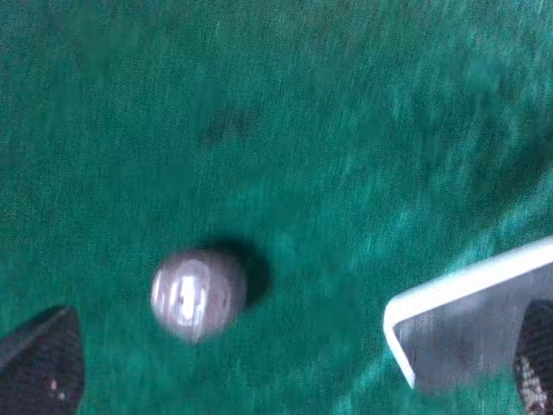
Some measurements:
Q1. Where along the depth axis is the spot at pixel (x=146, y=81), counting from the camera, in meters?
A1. 0.343 m

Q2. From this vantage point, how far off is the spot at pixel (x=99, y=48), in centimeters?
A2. 34.3 cm

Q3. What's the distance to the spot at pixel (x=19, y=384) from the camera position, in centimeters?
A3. 8.7 cm

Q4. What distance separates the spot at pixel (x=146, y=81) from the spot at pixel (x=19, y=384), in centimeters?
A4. 28.2 cm

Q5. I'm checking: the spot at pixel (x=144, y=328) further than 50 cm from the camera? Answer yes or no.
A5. No

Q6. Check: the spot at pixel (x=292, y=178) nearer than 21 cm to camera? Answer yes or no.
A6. No

